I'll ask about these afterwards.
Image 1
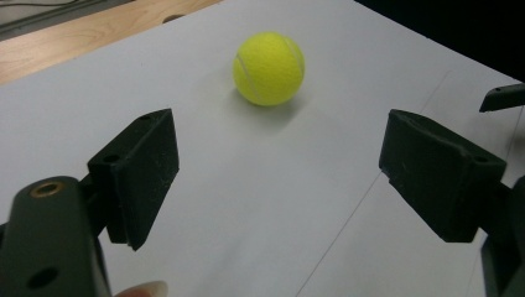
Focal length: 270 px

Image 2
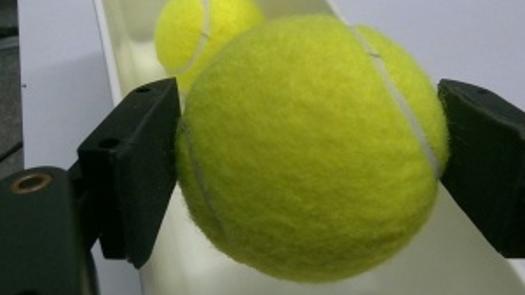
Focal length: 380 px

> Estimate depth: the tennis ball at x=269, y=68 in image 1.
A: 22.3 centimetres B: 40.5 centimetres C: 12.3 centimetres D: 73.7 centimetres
A
